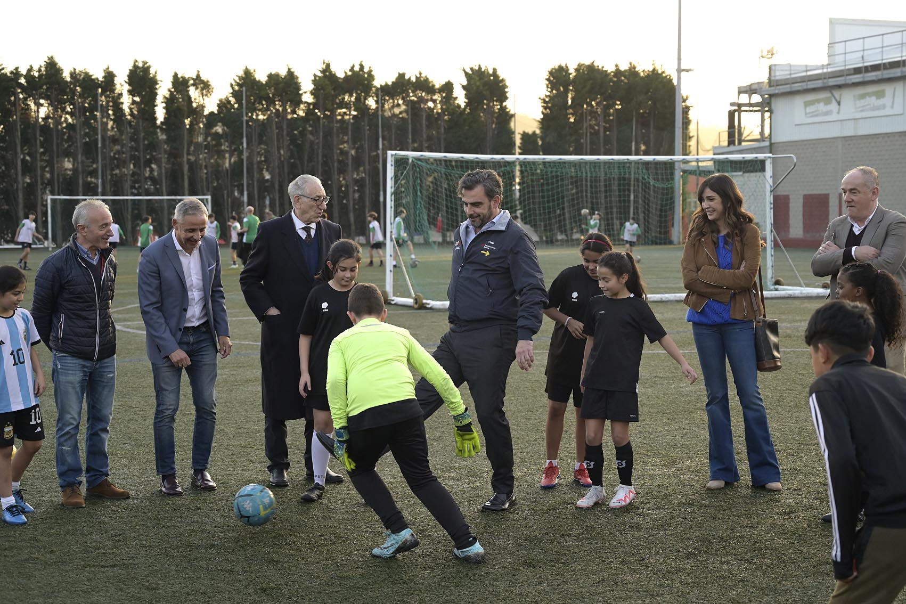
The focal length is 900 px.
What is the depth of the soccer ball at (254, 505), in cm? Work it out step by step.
Edges: (232, 504), (276, 504)
True size: about 24.1 cm
Apparent size = 276 - 232 = 44 px
Distance = focal length * true size / apparent size = 900 * 24.1 / 44 = 493.0 cm
